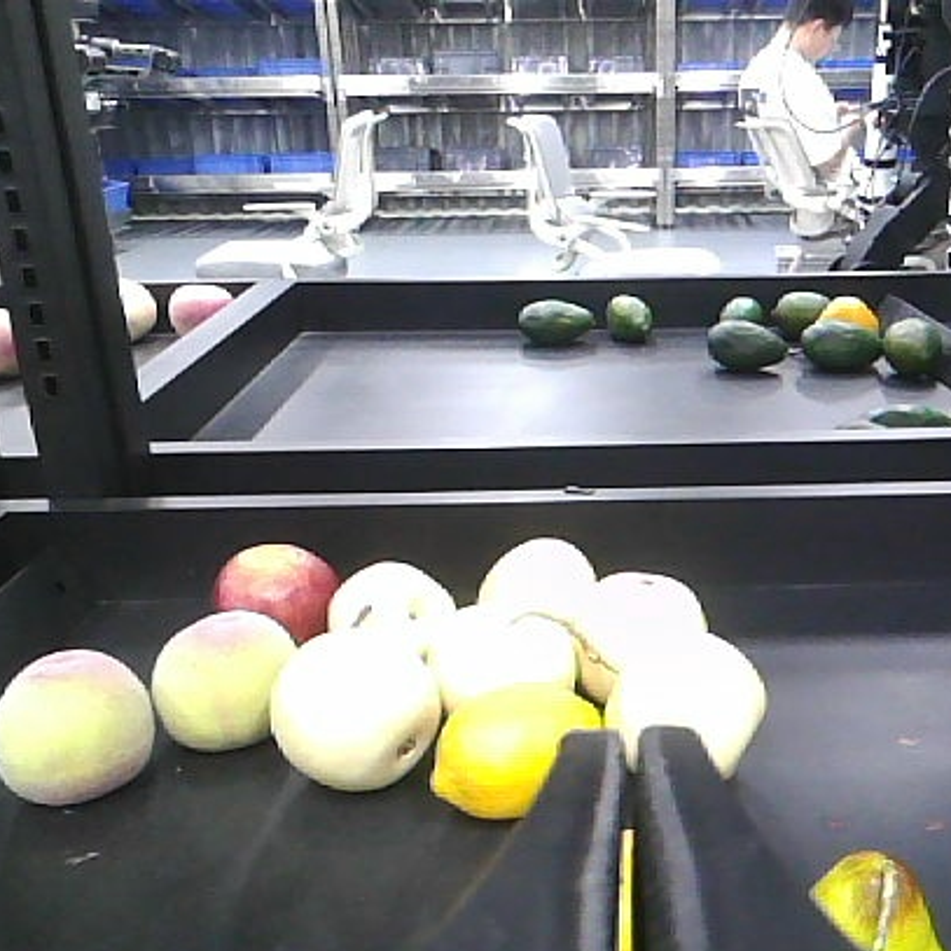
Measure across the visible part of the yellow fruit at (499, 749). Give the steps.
Physical size: about 7.7 cm
Endpoints: (453, 805), (554, 685)
Apparent size = sqrt((554 - 453)^2 + (805 - 685)^2) = 157 px
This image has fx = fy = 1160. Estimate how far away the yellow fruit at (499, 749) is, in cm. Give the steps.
Distance from the camera = focal length * physical size / apparent size = 1160 * 7.7 / 157 = 56.9 cm
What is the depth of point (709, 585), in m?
0.844
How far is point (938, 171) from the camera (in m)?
2.425
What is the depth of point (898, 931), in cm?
40.9
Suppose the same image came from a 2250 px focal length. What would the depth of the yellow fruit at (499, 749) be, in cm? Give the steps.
Distance from the camera = focal length * physical size / apparent size = 2250 * 7.7 / 157 = 110.4 cm
